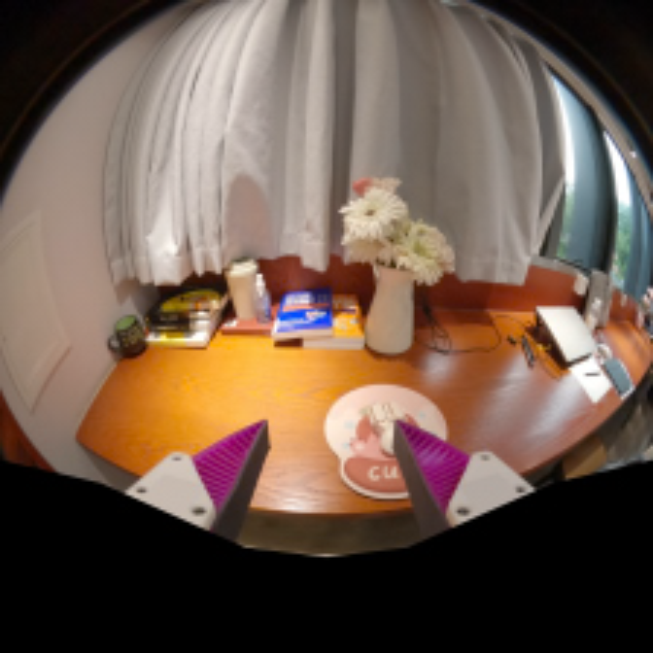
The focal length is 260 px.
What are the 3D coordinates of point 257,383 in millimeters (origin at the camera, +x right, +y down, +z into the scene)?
(-147, 123, 522)

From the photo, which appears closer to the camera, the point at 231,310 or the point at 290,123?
the point at 290,123

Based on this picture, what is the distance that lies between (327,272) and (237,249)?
0.276 metres

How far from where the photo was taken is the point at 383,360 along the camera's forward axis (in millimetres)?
587

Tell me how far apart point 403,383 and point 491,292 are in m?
0.534

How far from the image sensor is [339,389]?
0.513 metres

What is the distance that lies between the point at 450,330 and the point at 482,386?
225 millimetres

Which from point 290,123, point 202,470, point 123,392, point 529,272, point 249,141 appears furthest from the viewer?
point 529,272

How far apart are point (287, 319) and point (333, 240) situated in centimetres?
23.7

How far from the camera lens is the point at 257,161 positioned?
468mm

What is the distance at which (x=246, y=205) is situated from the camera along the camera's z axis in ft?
1.719

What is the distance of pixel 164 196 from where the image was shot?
17.19 inches

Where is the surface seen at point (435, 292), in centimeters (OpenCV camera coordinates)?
(35.0, -10.6, 76.7)

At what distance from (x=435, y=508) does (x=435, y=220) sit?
2.324 ft

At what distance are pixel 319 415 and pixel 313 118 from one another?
596 mm

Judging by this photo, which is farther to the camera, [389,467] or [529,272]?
[529,272]

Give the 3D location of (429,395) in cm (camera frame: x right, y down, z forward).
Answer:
(21.6, 14.5, 49.2)

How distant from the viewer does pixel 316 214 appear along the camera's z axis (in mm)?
499

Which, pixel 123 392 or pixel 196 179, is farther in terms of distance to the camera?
pixel 123 392

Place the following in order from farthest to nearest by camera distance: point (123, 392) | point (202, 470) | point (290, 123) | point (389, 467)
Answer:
point (290, 123) > point (123, 392) > point (389, 467) > point (202, 470)

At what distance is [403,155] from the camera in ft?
1.670

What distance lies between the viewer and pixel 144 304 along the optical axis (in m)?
0.685

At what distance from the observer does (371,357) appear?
59.6 cm
